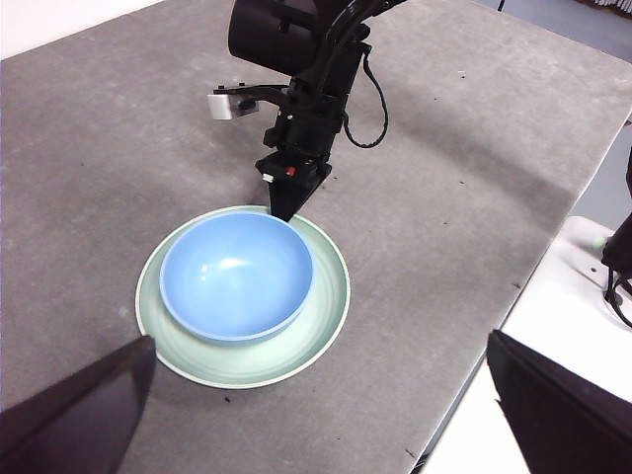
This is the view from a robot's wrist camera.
1. In this wrist-cam shot, should you move up or down to point straight at the green plate at [253, 364]?
For the fingers to point right at the green plate at [253, 364], the wrist-cam view says move down.
2. What's the fingertip-to-target distance if the target is the blue bowl at [238, 272]?
Distance from the claw tips to the blue bowl at [238, 272] is estimated at 0.334 m.
3. For alignment with the green plate at [253, 364], what lateral step should the arm take?
The side-to-side move that centers the gripper on the green plate at [253, 364] is 0.061 m left.
